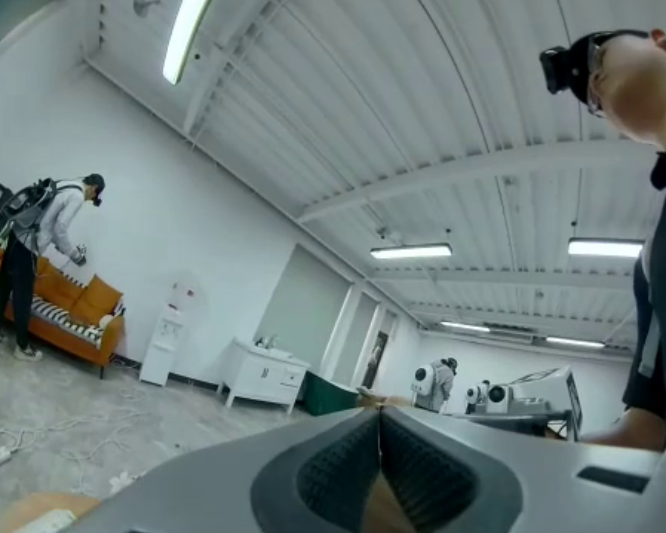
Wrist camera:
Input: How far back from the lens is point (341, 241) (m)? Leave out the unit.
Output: 3.98
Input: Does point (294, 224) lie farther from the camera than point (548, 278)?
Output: Yes.
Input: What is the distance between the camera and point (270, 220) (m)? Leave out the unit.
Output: 3.45
